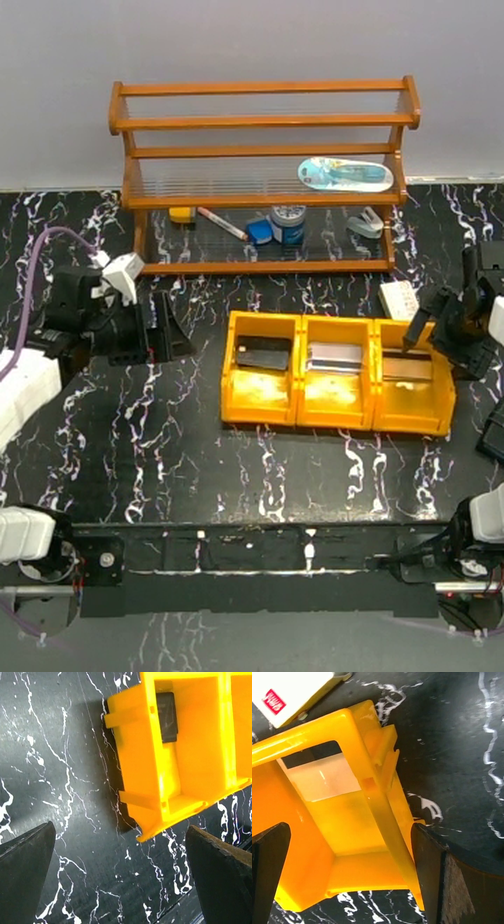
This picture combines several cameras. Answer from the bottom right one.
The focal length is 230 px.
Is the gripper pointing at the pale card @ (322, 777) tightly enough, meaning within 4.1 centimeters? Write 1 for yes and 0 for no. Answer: 1
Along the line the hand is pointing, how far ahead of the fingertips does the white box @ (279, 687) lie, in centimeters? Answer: 5.6 centimeters
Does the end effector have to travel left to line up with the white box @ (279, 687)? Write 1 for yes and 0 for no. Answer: 1
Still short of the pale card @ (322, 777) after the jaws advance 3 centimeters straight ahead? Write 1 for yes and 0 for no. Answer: 1
